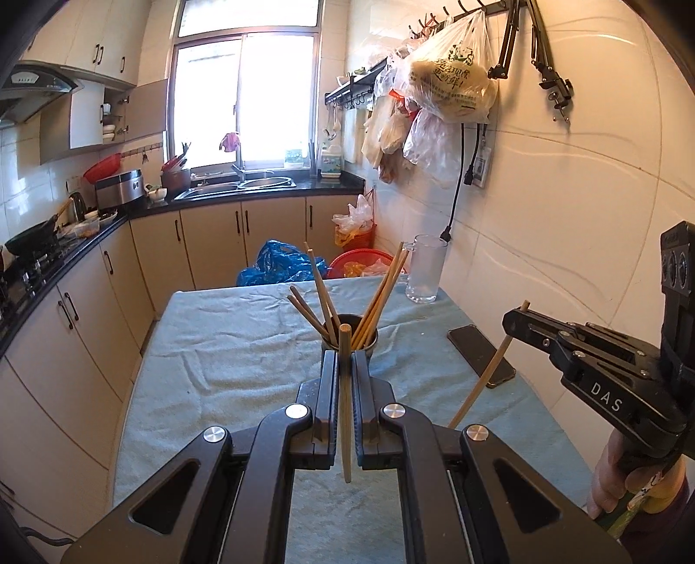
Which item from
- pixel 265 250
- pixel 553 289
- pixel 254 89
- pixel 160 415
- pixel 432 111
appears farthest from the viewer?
pixel 254 89

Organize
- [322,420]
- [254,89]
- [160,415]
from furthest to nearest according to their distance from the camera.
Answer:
[254,89] → [160,415] → [322,420]

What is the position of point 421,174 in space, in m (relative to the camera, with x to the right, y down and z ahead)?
(0.286, -0.434, 0.918)

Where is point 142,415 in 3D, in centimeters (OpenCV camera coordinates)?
(-32.2, 20.0, 29.7)

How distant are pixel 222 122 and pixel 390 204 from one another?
1.46 m

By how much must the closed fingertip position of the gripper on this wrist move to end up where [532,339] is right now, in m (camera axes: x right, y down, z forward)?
(0.123, -0.002, 0.012)

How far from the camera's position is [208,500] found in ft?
0.14

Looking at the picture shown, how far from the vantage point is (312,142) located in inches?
69.40

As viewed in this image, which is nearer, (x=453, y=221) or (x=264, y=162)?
(x=453, y=221)

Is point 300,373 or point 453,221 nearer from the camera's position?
point 300,373

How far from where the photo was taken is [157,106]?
121.8 centimetres

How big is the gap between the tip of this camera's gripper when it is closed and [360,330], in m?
0.27

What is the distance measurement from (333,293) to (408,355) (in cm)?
24.8

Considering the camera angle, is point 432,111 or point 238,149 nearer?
point 432,111

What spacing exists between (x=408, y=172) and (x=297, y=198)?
67.7cm

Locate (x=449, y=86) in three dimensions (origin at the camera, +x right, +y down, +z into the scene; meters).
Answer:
(0.245, -0.478, 0.460)

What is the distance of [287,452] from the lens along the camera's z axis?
6.4 centimetres

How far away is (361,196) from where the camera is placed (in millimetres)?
1305

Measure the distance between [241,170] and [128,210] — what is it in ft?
2.60

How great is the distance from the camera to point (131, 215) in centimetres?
114.3

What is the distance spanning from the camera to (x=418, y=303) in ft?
2.07

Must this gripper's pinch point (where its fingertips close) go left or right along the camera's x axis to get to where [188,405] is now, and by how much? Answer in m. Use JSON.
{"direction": "left", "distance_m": 0.246}

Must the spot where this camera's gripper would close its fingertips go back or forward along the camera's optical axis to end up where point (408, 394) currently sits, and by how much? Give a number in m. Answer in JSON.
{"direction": "forward", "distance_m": 0.272}

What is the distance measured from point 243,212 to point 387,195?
31.04 inches

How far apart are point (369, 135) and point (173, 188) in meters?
1.29

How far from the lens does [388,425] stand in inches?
2.97

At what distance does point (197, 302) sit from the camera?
57.1 centimetres
